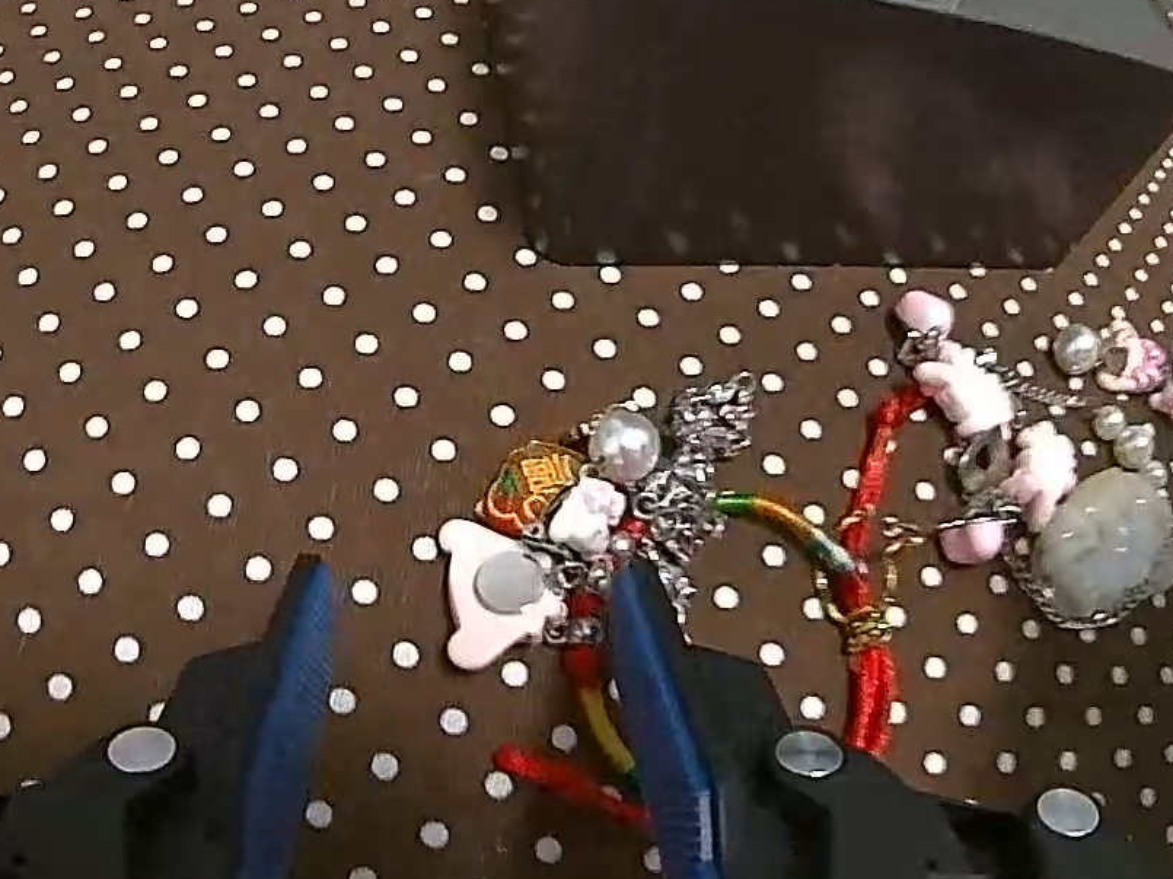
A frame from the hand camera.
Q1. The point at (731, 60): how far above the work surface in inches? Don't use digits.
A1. two inches

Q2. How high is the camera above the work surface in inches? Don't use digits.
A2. five inches

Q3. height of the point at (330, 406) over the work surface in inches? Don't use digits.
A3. zero inches

